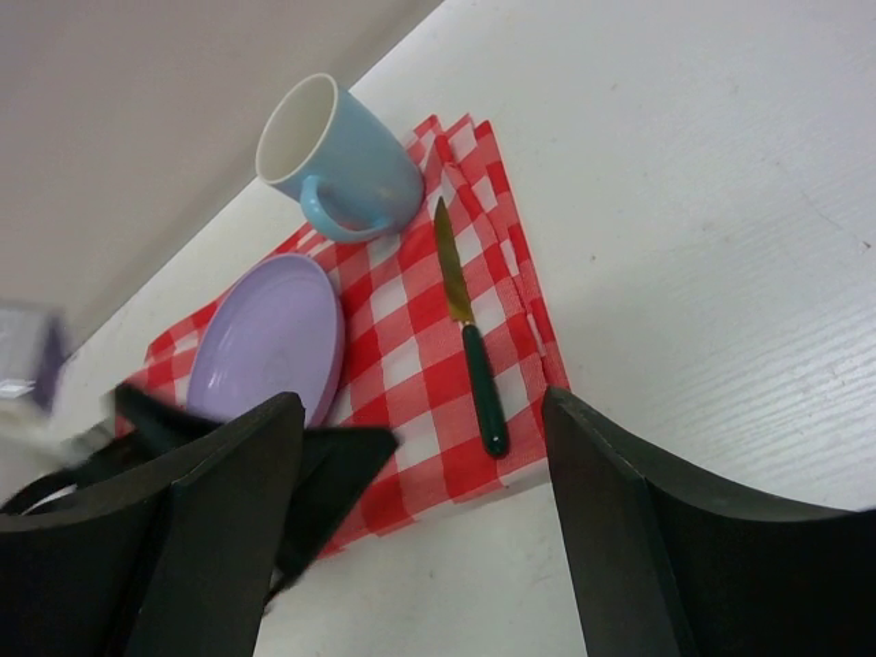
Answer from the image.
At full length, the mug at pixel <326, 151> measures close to 121mm.
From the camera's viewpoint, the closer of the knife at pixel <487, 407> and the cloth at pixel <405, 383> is the knife.
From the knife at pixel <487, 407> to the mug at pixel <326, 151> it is 182mm.
